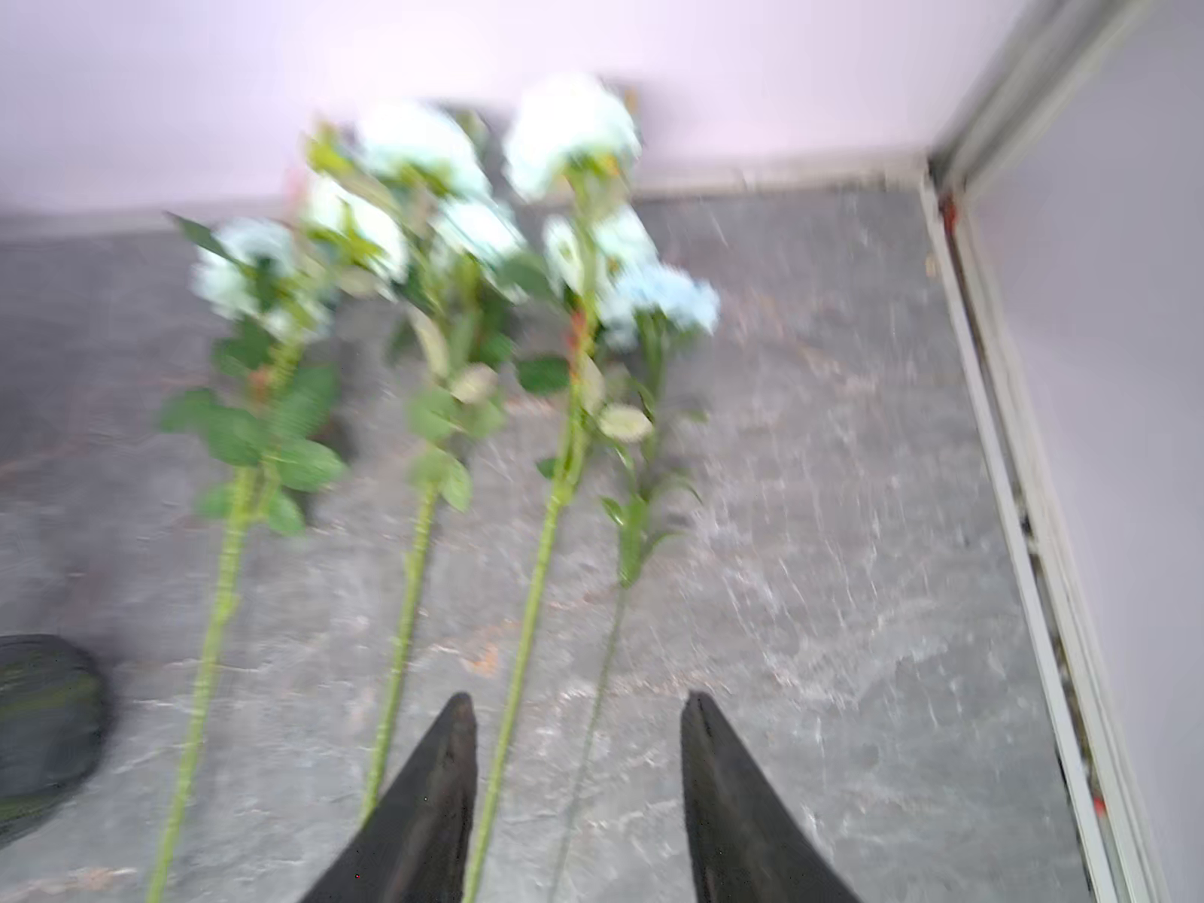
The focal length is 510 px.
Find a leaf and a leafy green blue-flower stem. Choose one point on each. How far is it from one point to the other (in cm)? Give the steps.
Leaf: pixel (311, 465), depth ≈ 32.5 cm
Leafy green blue-flower stem: pixel (578, 421), depth ≈ 30.6 cm
Offset in the image plane ≈ 17.3 cm
Depth offset = 32.5 - 30.6 = 1.9 cm
Distance = √(offset in the image plane² + depth offset²) = √(17.3² + 1.9²) = 17.4 cm
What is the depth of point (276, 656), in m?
0.314
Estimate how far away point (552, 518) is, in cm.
32.1
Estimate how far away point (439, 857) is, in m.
0.076
